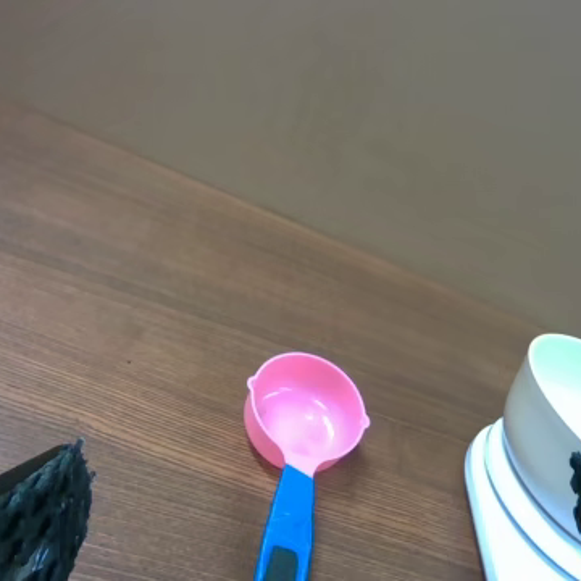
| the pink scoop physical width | 7.2cm |
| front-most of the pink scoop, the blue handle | the blue handle |
